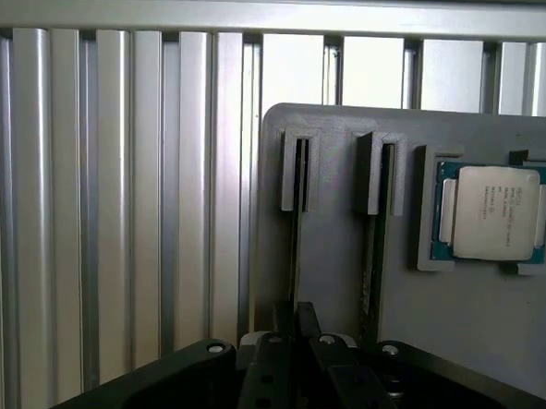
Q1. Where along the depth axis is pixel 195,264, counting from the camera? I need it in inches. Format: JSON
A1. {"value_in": 7.1}

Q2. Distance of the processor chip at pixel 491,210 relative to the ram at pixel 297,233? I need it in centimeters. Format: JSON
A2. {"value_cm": 8.7}

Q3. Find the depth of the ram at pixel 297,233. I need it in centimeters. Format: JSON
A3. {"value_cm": 16.8}

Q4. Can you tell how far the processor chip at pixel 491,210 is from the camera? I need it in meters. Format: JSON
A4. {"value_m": 0.164}

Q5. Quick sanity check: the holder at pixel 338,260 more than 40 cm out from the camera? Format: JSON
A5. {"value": false}

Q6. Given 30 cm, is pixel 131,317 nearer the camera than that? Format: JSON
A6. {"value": true}

